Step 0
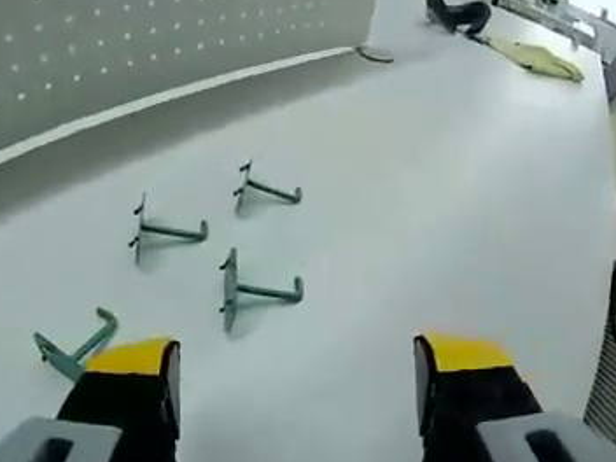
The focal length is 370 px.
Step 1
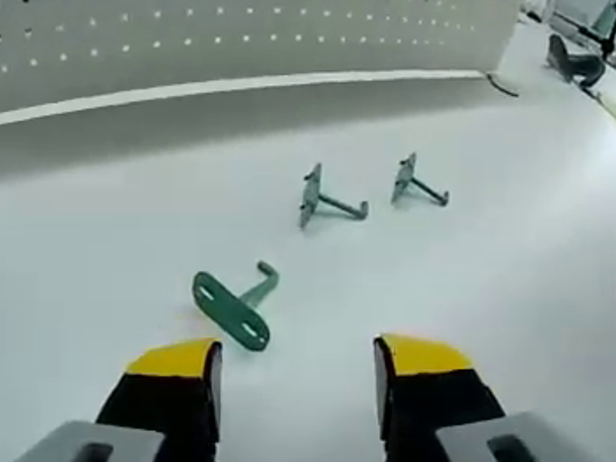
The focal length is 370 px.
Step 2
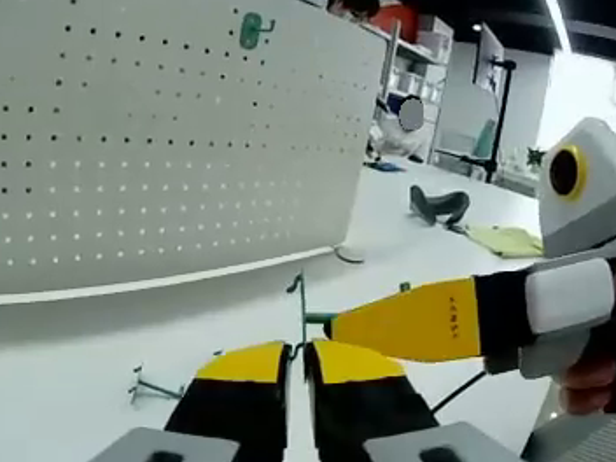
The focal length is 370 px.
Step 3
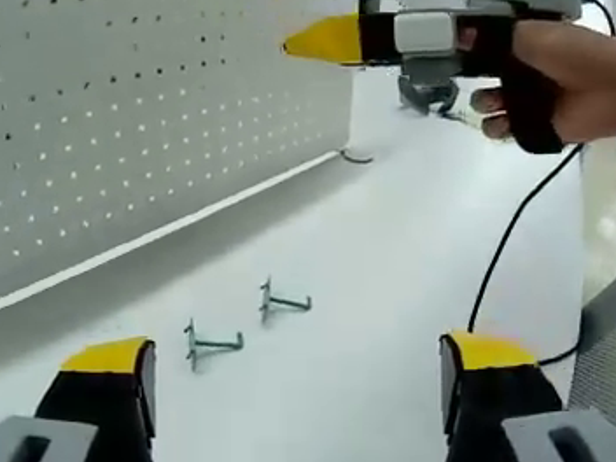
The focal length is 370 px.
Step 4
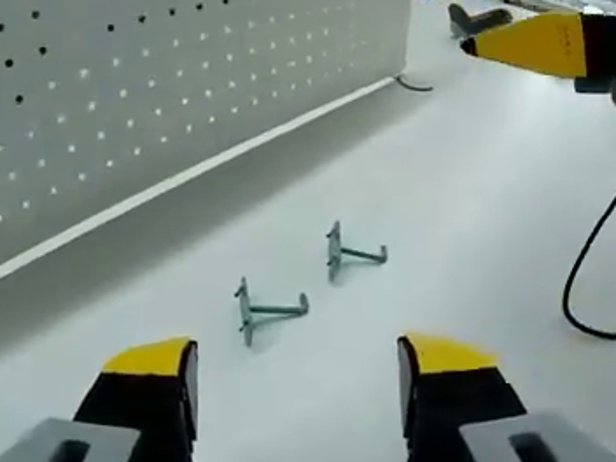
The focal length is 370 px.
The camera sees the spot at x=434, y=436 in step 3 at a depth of 21.4 centimetres.
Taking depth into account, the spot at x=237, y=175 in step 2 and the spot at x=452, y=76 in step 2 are 559.7 centimetres apart.
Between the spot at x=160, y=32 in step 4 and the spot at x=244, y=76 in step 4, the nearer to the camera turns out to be the spot at x=160, y=32 in step 4.
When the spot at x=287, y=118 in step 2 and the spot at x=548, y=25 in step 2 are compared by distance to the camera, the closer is the spot at x=287, y=118 in step 2.
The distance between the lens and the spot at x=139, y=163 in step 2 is 35.3 centimetres.
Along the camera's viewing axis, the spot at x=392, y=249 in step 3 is 39.5 centimetres out.
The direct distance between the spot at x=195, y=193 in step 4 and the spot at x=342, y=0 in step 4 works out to 26.2 centimetres.
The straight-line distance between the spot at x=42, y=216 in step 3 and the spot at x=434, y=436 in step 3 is 35.7 centimetres.
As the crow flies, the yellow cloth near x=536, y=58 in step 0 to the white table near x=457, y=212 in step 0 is 68.4 centimetres.
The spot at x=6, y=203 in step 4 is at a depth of 20.6 centimetres.
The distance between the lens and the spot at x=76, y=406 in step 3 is 7.0 centimetres.
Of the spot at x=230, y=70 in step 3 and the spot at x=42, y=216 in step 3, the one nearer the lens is the spot at x=42, y=216 in step 3.
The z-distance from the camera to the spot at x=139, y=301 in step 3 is 30.4 centimetres.
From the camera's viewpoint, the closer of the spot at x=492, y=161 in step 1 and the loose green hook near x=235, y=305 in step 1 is the loose green hook near x=235, y=305 in step 1.
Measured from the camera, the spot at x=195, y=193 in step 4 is 31.4 centimetres away.
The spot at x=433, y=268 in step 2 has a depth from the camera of 65.1 centimetres.
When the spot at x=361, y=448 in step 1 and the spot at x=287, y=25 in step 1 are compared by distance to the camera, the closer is the spot at x=361, y=448 in step 1.
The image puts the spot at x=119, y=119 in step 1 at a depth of 25.4 centimetres.
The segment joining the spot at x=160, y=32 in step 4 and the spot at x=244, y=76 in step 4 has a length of 9.8 centimetres.
